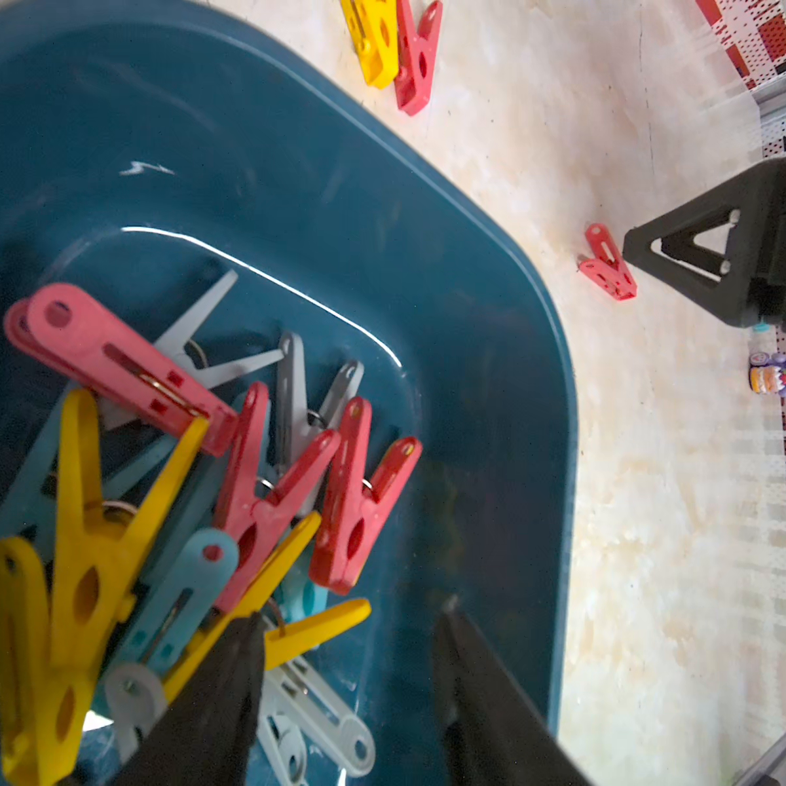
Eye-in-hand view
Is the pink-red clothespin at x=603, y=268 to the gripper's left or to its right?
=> right
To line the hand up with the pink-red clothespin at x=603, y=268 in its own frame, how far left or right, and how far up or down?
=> 16.2 centimetres to the right / 2.5 centimetres up
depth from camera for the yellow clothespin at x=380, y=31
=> 18.2 centimetres
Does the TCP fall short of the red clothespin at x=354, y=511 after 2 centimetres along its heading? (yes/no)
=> yes
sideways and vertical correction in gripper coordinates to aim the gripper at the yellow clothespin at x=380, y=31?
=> 1.4 centimetres to the right / 12.9 centimetres up
